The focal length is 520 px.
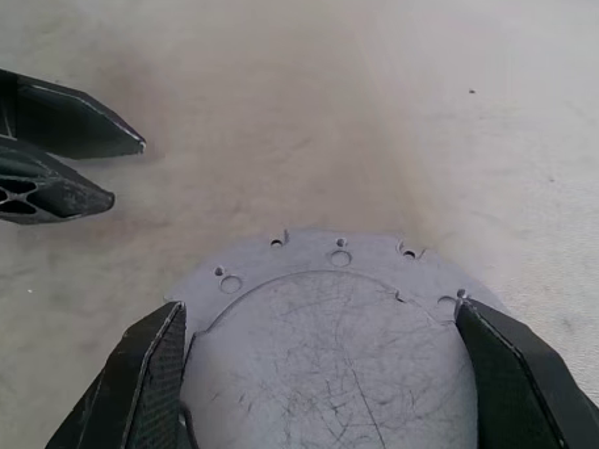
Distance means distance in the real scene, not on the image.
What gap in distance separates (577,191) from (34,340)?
0.180 meters

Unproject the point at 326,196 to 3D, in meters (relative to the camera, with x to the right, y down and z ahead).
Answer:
(0.009, -0.010, 0.182)

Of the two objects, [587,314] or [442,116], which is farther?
[442,116]

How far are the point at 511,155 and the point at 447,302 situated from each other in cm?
9.8

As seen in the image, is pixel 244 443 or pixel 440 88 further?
pixel 440 88

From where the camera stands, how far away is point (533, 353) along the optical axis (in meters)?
0.082

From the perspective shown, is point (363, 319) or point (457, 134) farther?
point (457, 134)

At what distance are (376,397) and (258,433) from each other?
23 mm

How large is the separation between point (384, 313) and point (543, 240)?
80 millimetres

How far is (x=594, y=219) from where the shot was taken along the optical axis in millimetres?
166

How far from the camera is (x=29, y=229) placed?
0.603 ft

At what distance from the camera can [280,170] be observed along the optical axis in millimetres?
192

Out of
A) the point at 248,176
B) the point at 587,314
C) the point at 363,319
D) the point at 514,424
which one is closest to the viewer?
the point at 514,424

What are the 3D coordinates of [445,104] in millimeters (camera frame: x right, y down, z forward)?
(57, -47, 207)

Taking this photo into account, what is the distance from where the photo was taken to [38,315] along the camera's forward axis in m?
0.157

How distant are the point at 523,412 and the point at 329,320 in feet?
0.131

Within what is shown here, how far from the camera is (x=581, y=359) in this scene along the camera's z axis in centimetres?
13.6

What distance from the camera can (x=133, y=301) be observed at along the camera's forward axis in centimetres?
15.9

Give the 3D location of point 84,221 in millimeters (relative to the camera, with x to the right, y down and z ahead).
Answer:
(-79, -1, 184)

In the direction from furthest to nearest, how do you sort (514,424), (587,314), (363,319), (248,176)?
(248,176), (587,314), (363,319), (514,424)

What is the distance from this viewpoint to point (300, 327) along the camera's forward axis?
0.105 metres

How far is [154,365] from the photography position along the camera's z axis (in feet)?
0.263

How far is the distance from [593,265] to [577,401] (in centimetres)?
9.5
